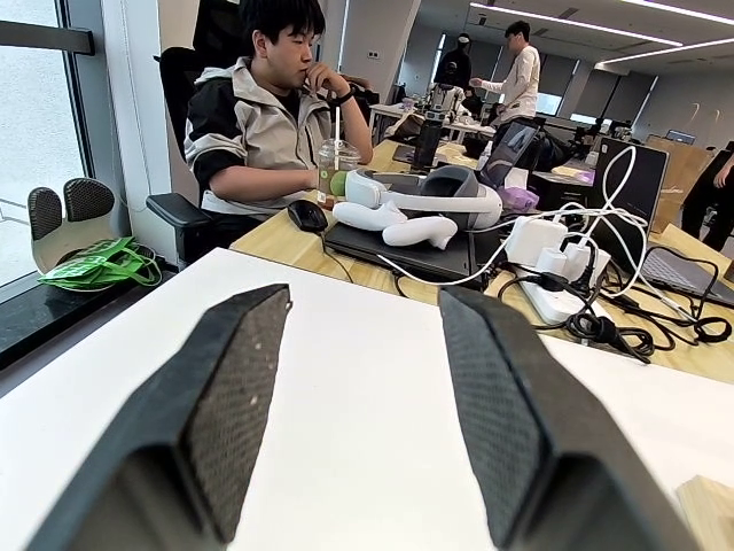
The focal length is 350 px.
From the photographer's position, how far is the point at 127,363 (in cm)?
29.5

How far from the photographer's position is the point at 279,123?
3.081 ft

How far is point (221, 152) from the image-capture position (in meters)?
0.850

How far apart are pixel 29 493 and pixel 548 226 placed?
650mm

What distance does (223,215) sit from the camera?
0.939 m

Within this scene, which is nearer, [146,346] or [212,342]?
[212,342]

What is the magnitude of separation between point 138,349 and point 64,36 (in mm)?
1351

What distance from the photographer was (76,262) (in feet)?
4.406

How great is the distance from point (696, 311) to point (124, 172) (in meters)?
1.744

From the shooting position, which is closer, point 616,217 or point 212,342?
point 212,342

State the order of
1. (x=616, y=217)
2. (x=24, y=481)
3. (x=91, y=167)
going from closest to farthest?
1. (x=24, y=481)
2. (x=616, y=217)
3. (x=91, y=167)

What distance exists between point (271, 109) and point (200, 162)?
238 mm

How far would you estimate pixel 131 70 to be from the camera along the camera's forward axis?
1.139m

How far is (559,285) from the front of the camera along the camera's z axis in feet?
1.724

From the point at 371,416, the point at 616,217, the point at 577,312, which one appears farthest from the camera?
the point at 616,217

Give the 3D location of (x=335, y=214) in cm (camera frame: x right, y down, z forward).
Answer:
(-5.1, -12.1, 59.6)

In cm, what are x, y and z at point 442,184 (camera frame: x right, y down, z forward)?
(16.1, -21.0, 72.5)

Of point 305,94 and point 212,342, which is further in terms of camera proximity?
point 305,94

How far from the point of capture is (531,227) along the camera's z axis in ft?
1.863

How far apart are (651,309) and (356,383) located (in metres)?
0.570

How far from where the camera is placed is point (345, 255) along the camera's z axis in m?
0.562

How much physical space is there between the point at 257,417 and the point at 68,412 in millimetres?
261

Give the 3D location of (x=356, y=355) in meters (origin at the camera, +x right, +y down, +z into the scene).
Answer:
(-0.009, 0.072, 0.356)
